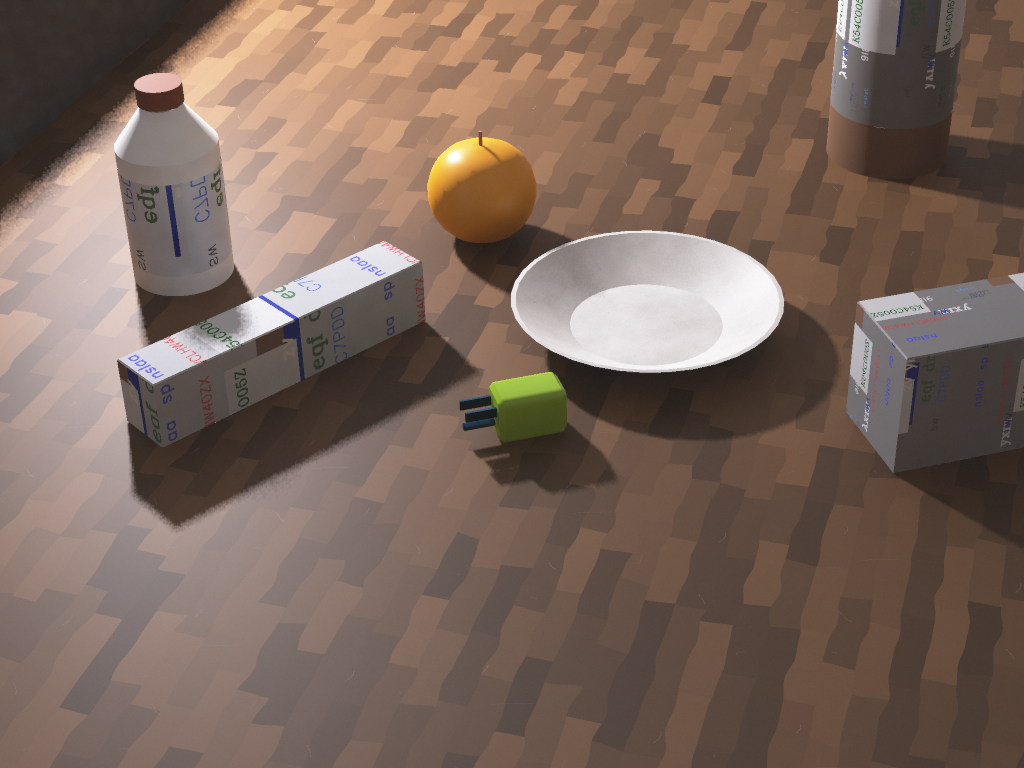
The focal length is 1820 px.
the bottle at 173,193 camera range: 116 cm
the plate at 647,301 distance from viewpoint: 118 cm
the charger at 520,408 ↔ the bottle at 173,193 distance: 28 cm
depth of the box at 271,342: 108 cm
